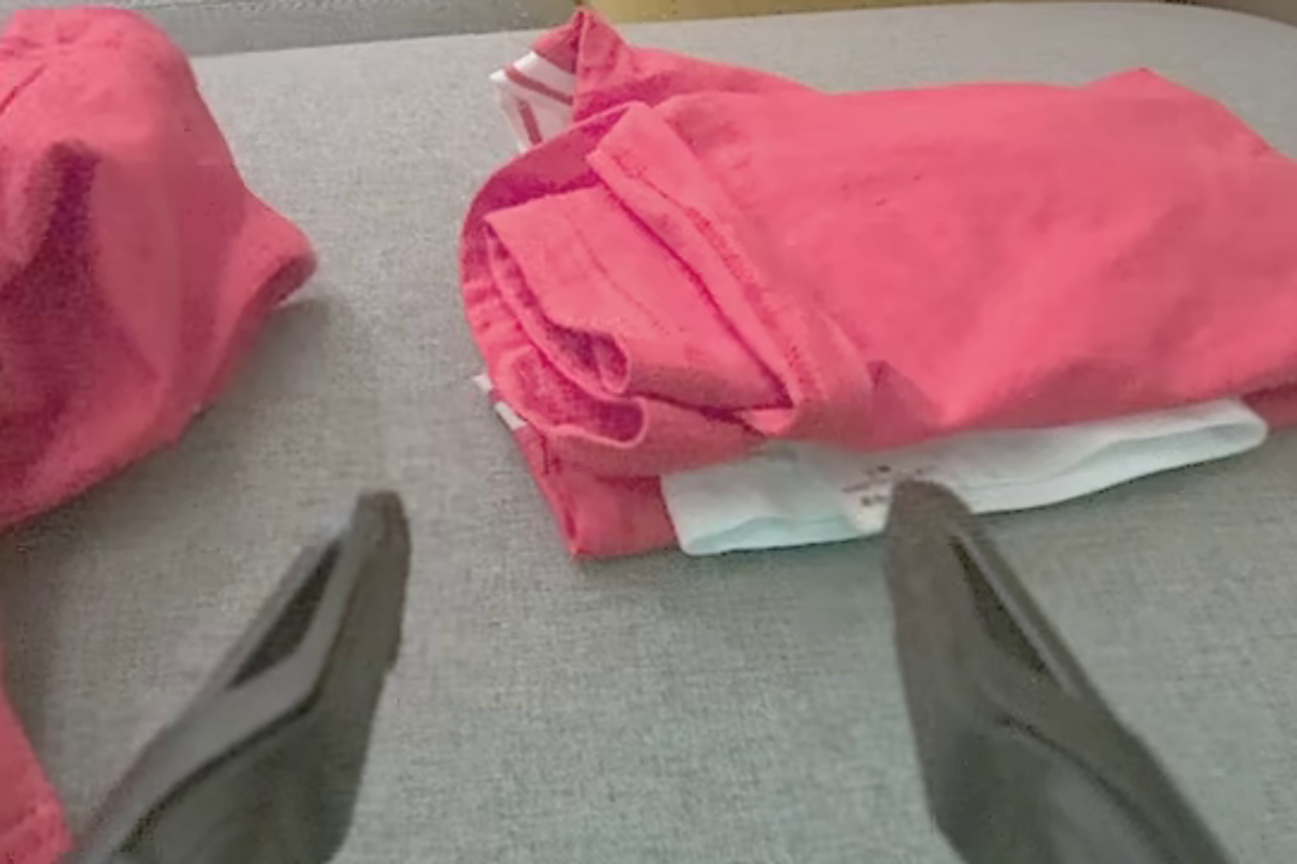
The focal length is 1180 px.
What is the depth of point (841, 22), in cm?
48.0
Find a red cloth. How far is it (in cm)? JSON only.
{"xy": [771, 259], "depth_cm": 24.7}
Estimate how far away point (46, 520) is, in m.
0.244
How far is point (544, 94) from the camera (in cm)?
33.2
